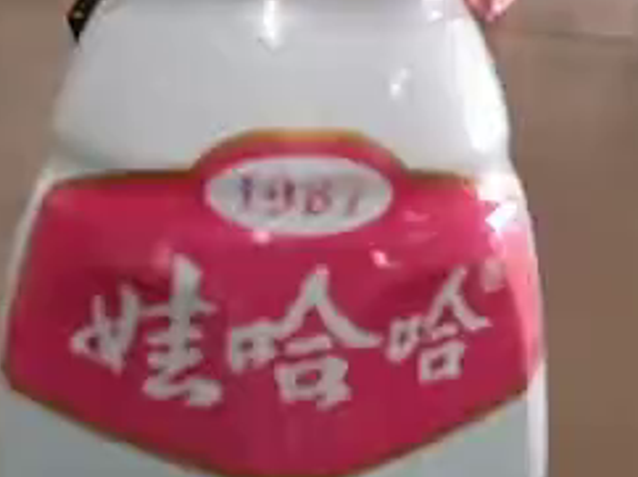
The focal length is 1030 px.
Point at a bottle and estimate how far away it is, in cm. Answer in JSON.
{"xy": [264, 428], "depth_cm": 8.6}
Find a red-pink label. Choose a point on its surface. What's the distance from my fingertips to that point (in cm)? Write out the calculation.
Where the fingertips would meet: at (330, 451), depth ≈ 15.6 cm
Red-pink label: at (293, 309), depth ≈ 8.6 cm
Forward = object depth - fingertip depth = 8.6 - 15.6 = -7.0 cm
Right of the fingertips ≈ 0.1 cm
Down from the fingertips ≈ -3.5 cm
Distance = sqrt(forward^2 + right^2 + down^2) = sqrt((-7.0)^2 + 0.1^2 + (-3.5)^2) = 7.8 cm
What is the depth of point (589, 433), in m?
0.46
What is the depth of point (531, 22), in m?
1.39
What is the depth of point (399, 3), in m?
0.09
